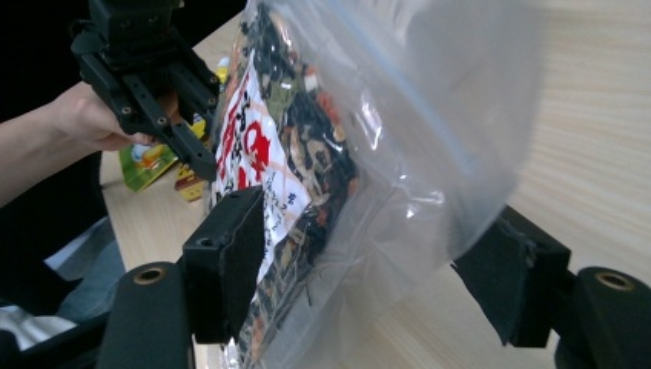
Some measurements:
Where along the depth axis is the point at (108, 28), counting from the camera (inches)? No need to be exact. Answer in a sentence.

The point at (108, 28) is at a depth of 8 in.

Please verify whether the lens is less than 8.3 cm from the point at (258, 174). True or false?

False.

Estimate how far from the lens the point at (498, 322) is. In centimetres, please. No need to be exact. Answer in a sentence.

The point at (498, 322) is at a depth of 8 cm.

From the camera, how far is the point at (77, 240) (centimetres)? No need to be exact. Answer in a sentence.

The distance between the lens and the point at (77, 240) is 143 cm.

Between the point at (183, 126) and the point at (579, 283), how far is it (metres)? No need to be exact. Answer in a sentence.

The Euclidean distance from the point at (579, 283) to the point at (183, 126) measures 0.22 m.

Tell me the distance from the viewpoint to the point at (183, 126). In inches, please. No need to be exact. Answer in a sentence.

Along the camera's viewing axis, the point at (183, 126) is 9 in out.

